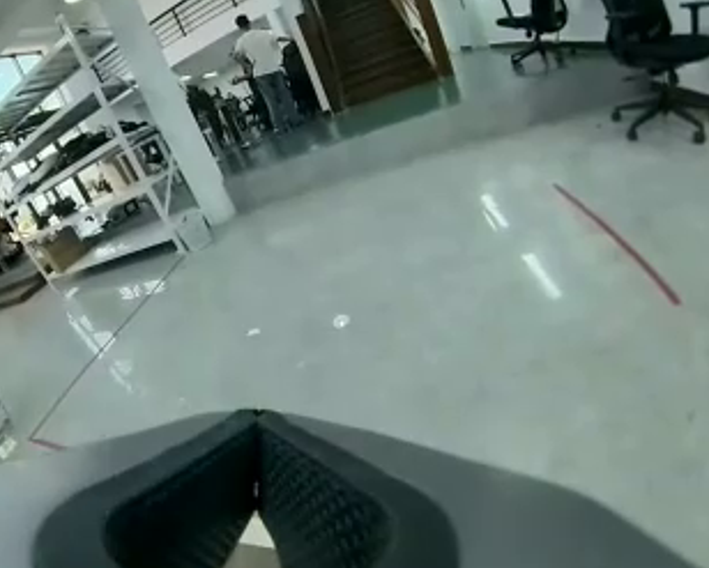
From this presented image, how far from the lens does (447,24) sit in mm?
4976

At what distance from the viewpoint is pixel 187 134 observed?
93.16 inches

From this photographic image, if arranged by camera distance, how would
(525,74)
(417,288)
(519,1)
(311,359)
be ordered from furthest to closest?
(519,1) > (525,74) > (417,288) > (311,359)

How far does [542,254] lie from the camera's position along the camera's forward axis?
1.228m

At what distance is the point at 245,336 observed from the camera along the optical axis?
52.95 inches

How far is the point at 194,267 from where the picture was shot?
2.102 m

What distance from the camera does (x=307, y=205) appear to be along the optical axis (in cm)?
239.9

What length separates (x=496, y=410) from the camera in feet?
2.715

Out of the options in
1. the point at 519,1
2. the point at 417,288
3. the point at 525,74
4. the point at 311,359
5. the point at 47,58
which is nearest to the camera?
the point at 311,359

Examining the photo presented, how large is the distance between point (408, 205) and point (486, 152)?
0.729 metres

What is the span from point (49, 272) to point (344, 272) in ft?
11.880

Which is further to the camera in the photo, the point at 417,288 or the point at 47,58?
the point at 47,58

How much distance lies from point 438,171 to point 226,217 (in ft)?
5.635

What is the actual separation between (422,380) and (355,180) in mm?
1853

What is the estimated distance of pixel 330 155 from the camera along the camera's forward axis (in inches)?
99.58

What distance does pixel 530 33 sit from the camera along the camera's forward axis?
269.9 centimetres

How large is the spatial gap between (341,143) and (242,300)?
4.914ft

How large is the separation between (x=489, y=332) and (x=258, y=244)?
4.879 feet

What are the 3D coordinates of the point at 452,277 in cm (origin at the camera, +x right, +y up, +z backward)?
(35.2, 2.2, -128.8)

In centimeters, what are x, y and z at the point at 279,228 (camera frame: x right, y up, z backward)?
(-47.5, 35.7, -220.2)

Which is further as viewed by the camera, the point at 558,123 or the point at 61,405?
the point at 558,123

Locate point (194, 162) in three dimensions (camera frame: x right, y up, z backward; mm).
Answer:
(-1249, 982, -2472)

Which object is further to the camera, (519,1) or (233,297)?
(519,1)
